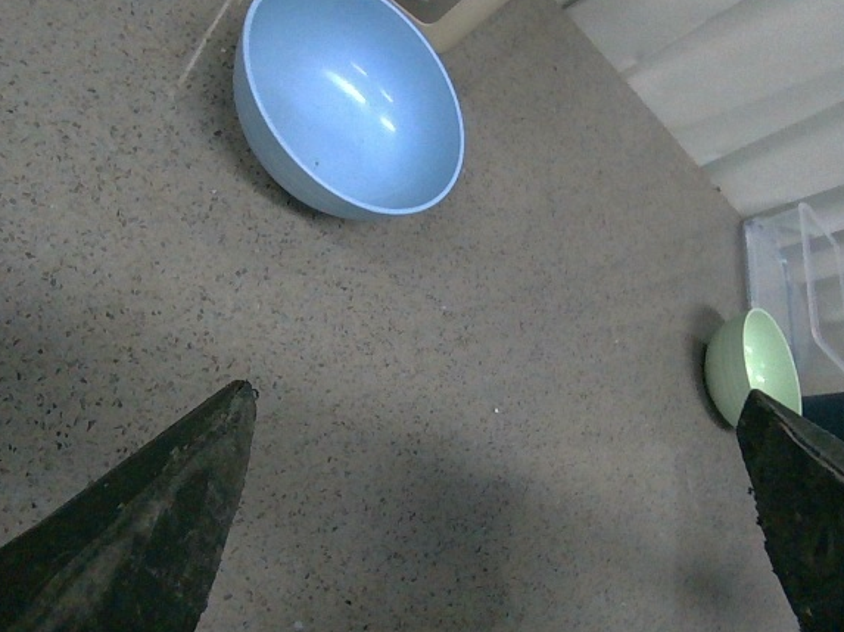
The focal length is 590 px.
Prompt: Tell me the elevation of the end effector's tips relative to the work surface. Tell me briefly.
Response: To bring its tips level with the work surface, the hand must descend 192 millimetres.

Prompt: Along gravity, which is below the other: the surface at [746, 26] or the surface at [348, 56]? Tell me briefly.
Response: Of the surface at [746, 26] and the surface at [348, 56], the surface at [348, 56] is lower.

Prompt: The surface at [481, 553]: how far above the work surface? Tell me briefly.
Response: Measured up from the work surface, the surface at [481, 553] is at 0 millimetres.

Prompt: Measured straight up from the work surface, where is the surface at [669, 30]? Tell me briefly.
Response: The surface at [669, 30] is 70 millimetres above the work surface.

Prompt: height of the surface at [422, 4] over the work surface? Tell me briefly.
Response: Relative to the work surface, the height of the surface at [422, 4] is 50 millimetres.

